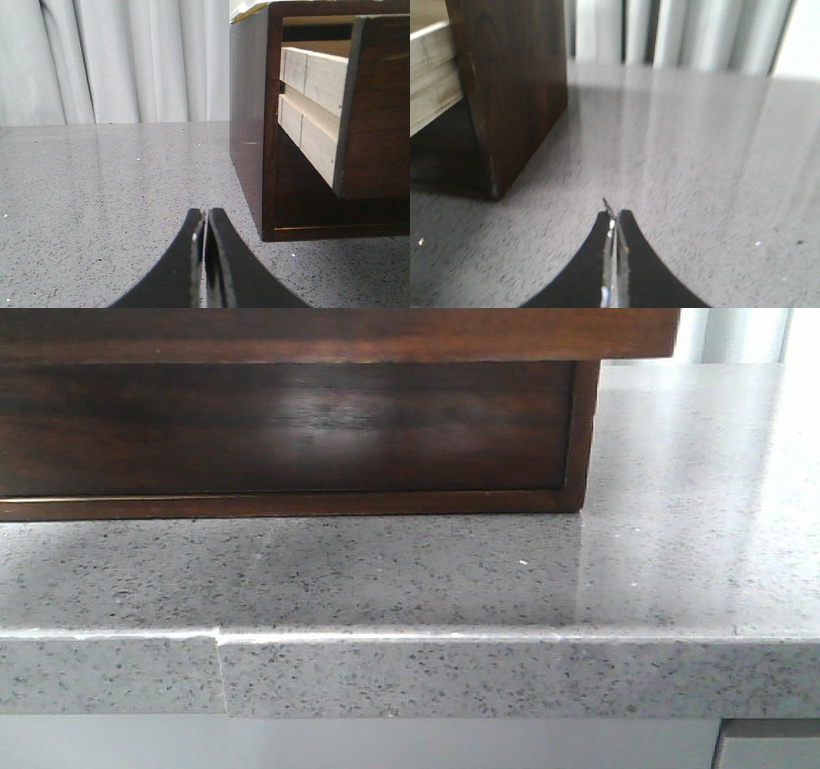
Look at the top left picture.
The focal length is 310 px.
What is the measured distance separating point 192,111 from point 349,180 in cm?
66.2

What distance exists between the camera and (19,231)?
33.6 cm

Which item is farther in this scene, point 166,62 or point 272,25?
point 166,62

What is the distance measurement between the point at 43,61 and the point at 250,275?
0.794 m

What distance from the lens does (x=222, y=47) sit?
2.407 ft

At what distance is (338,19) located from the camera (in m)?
0.254

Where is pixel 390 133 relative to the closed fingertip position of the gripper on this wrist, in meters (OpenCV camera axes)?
(0.081, -0.036, 0.022)

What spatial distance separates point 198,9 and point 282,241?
576mm

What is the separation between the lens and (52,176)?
47.5 cm

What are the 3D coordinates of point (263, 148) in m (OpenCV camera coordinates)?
(0.051, 0.007, 0.277)

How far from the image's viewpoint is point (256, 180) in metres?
0.316

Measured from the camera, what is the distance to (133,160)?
0.533 meters

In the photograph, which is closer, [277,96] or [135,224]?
[277,96]

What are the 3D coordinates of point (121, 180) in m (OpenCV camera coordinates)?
(-0.121, 0.056, 0.456)

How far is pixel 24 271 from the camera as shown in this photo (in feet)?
0.902

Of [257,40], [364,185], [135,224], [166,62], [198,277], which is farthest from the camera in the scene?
[166,62]

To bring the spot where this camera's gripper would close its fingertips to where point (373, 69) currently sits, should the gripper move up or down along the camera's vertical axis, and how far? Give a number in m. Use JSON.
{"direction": "up", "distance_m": 0.062}

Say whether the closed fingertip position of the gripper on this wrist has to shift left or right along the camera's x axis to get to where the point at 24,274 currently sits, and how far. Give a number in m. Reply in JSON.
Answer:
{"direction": "left", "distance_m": 0.154}

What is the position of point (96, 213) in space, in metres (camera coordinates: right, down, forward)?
(-0.125, 0.083, 0.367)

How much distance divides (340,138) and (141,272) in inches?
8.05

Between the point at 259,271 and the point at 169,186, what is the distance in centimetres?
36.3

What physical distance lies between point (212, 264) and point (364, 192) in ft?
0.301

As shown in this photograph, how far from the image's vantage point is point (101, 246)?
30.7 cm

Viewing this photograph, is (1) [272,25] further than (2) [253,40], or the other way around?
(2) [253,40]

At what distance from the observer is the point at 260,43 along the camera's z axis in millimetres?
273

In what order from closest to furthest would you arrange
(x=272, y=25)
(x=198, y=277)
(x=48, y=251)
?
(x=198, y=277)
(x=272, y=25)
(x=48, y=251)

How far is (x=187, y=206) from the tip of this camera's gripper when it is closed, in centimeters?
26.3
